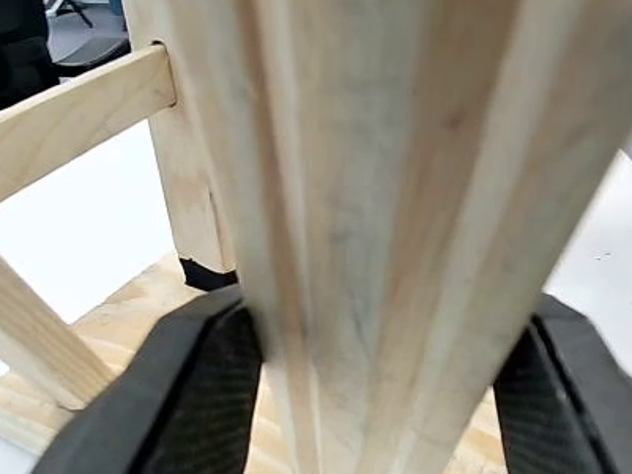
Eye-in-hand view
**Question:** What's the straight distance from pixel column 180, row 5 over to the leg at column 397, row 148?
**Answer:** About 1.1 inches apart.

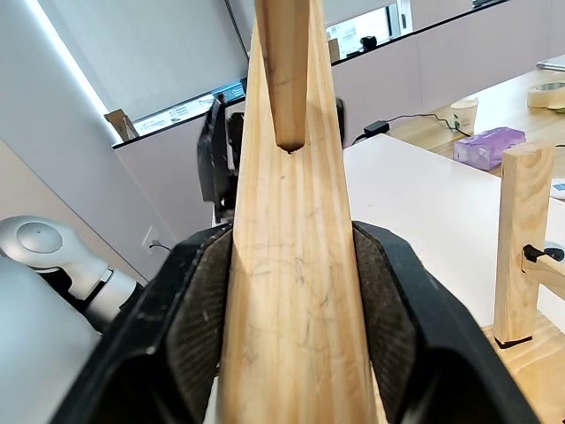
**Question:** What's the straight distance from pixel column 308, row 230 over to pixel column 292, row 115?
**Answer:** About 1.6 inches apart.

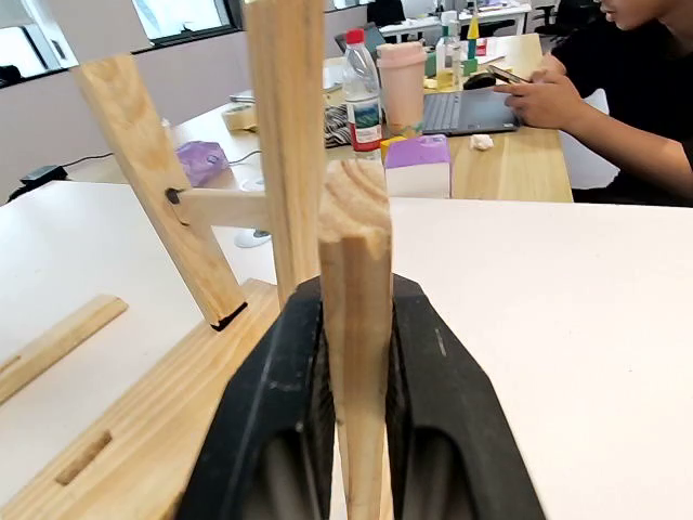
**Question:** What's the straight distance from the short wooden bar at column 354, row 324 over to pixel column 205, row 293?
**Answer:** About 10.2 inches apart.

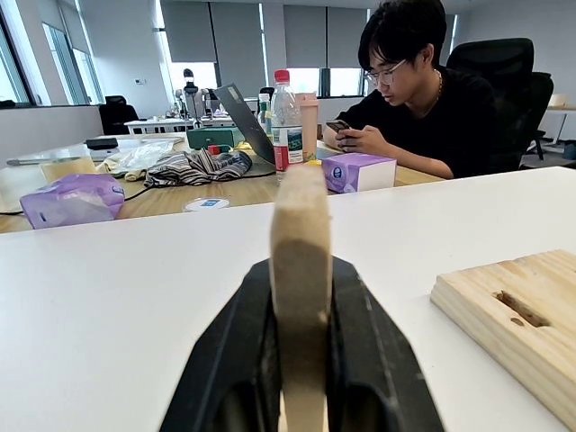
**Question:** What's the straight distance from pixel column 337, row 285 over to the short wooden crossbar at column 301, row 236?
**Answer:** About 0.8 inches apart.

